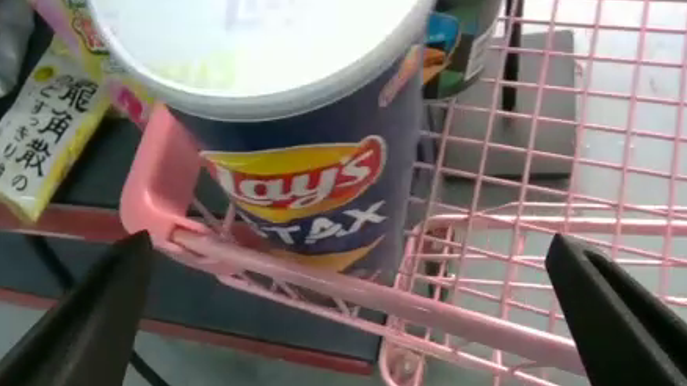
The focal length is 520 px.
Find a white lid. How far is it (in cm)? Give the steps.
Pixel: (245, 52)
Edges: (112, 52), (403, 52)
Size in the image = 403 - 112 = 291 px
True size ≈ 5.3 cm
Depth = focal length * true size / size in the image = 520 * 5.3 / 291 = 9.5 cm
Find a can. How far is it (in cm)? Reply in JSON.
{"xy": [281, 63], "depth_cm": 8.9}
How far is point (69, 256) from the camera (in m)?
1.00
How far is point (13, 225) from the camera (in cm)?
56.7
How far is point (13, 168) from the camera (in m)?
0.51
